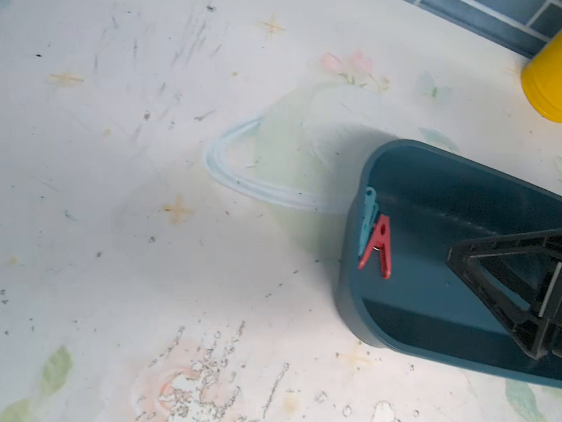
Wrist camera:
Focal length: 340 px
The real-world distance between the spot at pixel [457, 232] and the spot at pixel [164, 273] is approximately 27.5 centimetres.
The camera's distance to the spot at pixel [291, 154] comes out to 33.5 centimetres.
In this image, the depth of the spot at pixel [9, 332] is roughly 24.3 centimetres.
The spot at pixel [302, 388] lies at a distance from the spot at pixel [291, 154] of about 19.5 centimetres.
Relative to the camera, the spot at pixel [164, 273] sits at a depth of 27.4 centimetres.
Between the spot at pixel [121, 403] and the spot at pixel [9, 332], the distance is 8.4 centimetres.
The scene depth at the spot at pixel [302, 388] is 25.4 centimetres.
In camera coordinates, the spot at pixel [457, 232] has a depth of 33.1 centimetres.
